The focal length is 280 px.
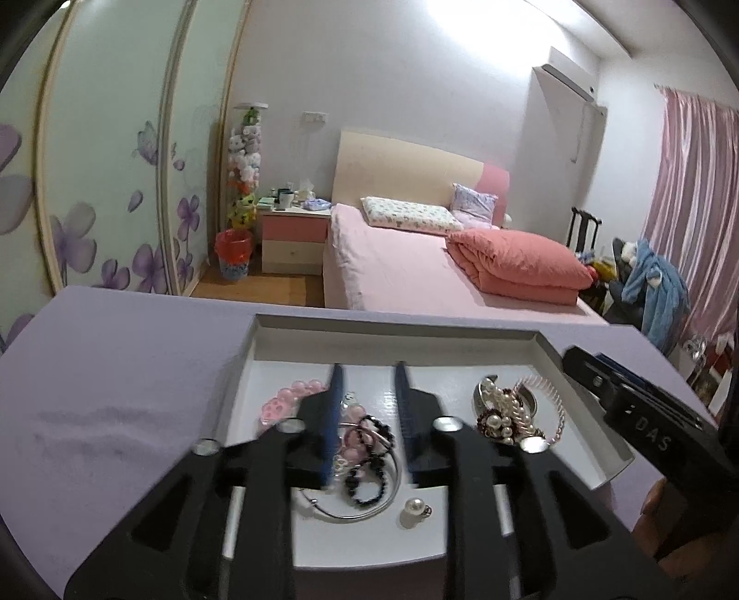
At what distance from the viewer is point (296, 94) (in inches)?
62.47

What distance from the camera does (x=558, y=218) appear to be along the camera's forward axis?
2423 mm

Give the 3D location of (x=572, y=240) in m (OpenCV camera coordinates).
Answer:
(1.943, -0.567, 2.173)

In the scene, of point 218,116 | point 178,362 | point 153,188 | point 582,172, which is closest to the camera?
point 178,362

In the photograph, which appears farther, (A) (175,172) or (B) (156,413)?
(A) (175,172)

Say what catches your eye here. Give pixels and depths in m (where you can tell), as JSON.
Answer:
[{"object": "bedside cabinet", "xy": [293, 240], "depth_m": 1.801}, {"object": "silver bangle", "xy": [365, 515]}, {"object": "black bead bracelet", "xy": [369, 470]}, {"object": "pink bed", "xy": [415, 258], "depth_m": 1.374}, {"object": "shallow white tray", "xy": [462, 339], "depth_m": 0.293}, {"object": "purple cloth", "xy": [115, 393]}]

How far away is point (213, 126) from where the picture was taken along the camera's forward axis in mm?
1427

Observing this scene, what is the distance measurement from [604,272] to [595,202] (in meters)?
1.024

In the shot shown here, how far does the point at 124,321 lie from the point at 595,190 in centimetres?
345.5

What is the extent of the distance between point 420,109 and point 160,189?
71.74 inches

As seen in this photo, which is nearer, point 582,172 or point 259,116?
point 259,116

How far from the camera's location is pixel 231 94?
4.815 ft

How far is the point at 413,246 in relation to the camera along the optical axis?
1511 millimetres

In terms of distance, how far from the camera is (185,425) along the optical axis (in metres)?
0.165

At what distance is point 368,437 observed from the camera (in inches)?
7.18

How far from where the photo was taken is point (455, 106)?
1.785m

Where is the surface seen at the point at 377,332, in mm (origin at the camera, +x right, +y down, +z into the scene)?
(8, 31, 274)

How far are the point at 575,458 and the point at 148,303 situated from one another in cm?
49.2
